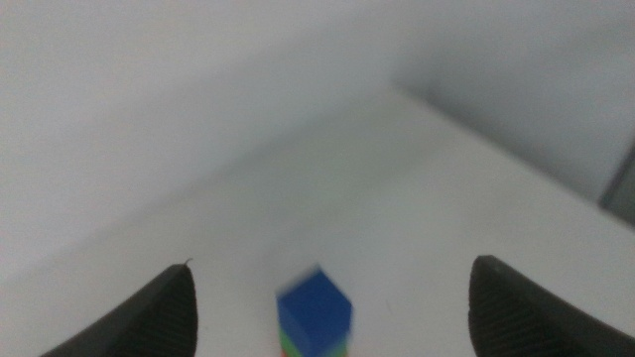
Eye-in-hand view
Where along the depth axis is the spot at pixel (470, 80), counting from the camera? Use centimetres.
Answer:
95.1 centimetres
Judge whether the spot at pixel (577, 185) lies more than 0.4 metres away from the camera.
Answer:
yes
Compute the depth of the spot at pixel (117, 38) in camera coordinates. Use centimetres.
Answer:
51.3 centimetres
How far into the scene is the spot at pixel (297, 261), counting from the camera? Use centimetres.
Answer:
61.7 centimetres
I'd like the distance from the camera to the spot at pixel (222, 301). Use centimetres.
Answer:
57.5 centimetres
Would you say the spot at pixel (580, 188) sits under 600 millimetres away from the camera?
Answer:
no
